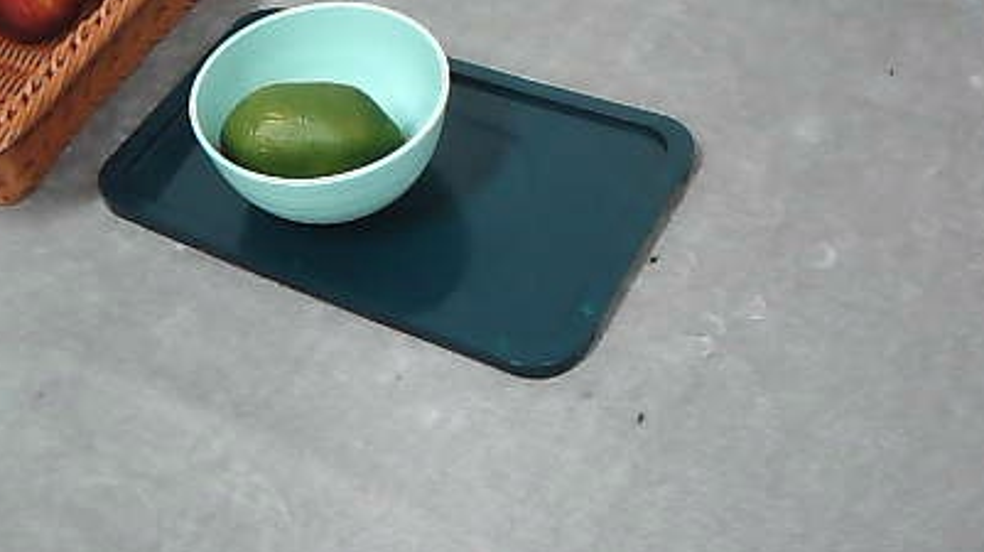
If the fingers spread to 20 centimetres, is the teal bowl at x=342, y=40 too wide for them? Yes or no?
No

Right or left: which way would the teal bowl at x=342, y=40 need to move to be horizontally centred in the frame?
Right

